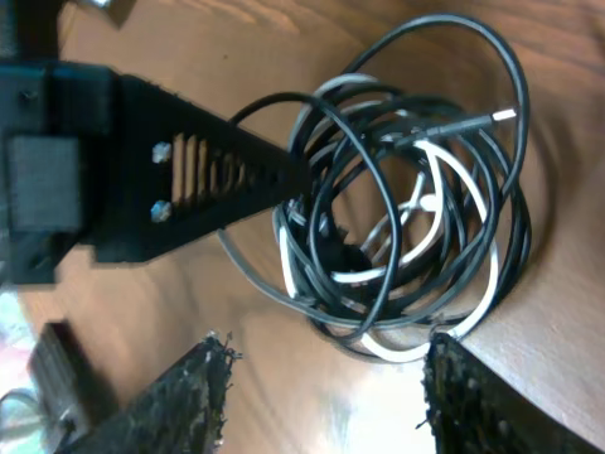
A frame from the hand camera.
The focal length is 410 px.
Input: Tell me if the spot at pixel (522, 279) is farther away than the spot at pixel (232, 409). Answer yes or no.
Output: No
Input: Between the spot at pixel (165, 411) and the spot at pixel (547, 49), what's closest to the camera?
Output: The spot at pixel (165, 411)
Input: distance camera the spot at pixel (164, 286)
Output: 38.1 cm
